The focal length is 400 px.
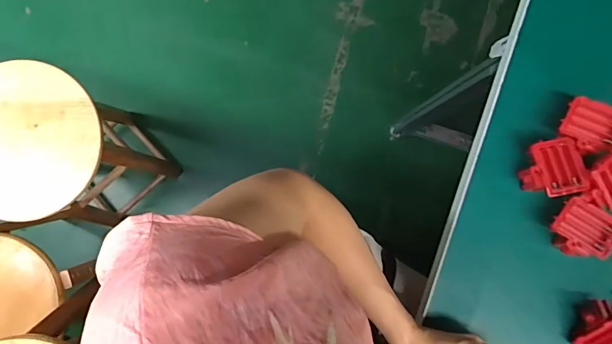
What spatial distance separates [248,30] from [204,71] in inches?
7.42

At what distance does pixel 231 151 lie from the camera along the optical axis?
1.246 meters

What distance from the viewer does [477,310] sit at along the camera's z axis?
52.9cm

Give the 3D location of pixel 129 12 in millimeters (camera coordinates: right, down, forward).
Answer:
(-580, -523, 1260)

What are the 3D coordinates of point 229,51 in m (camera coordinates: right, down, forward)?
(-0.247, -0.378, 1.246)

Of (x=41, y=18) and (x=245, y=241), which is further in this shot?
(x=41, y=18)

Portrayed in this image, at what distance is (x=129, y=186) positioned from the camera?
3.936ft

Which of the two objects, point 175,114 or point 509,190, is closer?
point 509,190

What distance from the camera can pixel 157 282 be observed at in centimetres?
18.1

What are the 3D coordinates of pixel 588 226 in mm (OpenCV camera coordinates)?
(334, 67, 521)

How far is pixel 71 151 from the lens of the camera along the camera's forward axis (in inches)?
26.33

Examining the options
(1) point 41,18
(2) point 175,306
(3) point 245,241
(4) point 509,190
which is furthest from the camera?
(1) point 41,18

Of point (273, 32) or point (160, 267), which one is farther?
point (273, 32)

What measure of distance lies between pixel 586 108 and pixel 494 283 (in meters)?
0.236

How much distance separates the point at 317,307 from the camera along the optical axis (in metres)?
0.260

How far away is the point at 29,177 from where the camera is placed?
0.657 meters

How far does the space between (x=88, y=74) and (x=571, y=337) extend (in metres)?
1.360

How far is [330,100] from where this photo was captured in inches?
49.37

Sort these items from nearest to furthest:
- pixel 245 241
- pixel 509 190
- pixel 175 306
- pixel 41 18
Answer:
pixel 175 306 → pixel 245 241 → pixel 509 190 → pixel 41 18

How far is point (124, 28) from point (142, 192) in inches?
22.18

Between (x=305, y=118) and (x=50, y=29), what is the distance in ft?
2.867

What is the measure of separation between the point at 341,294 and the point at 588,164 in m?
0.384

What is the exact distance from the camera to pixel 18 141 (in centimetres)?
65.5
